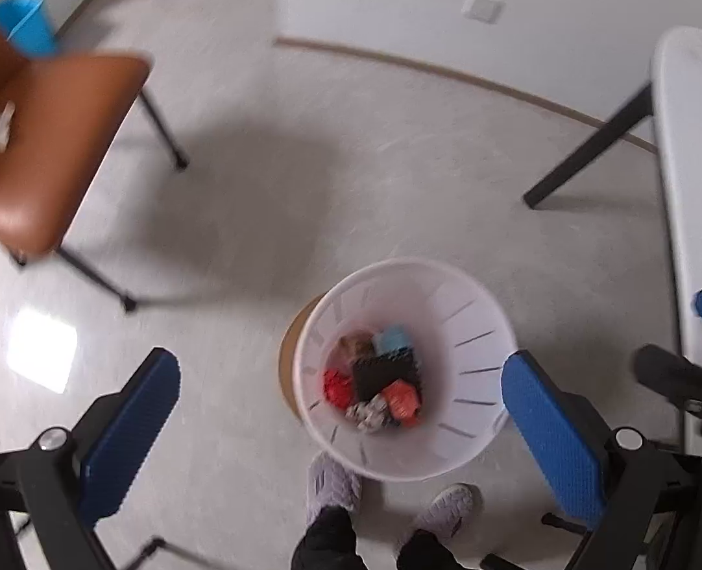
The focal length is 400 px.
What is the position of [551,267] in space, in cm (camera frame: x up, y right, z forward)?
(4.2, 59.5, 108.3)

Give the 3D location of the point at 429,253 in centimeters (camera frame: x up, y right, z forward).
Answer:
(8.3, 21.1, 105.4)

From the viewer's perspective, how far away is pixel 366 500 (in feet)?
2.821

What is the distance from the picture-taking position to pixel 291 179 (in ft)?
3.515

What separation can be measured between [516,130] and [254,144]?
0.873 m

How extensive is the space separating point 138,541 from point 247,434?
0.448m

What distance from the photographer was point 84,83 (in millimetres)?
579

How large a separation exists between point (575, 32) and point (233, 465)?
5.126 ft

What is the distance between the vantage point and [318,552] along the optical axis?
1.812ft

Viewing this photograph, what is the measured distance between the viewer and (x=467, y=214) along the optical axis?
109.9cm

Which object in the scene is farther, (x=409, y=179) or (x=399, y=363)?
(x=409, y=179)

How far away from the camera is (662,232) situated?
1.186 metres

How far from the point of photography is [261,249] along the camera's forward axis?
100.8cm

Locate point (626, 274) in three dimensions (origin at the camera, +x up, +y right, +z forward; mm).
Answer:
(13, 922, 1109)

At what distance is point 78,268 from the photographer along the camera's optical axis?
2.180 ft

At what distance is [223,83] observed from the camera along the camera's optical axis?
114.3cm

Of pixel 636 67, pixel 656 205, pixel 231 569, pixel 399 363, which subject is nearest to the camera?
pixel 399 363

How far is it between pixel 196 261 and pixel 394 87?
0.839 meters

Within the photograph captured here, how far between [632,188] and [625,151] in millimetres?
179

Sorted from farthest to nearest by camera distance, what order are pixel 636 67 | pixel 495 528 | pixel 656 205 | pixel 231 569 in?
pixel 656 205 → pixel 636 67 → pixel 495 528 → pixel 231 569

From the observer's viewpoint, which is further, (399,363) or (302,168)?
(302,168)

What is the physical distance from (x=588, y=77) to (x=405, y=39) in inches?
26.26

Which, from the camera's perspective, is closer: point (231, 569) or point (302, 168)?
point (231, 569)
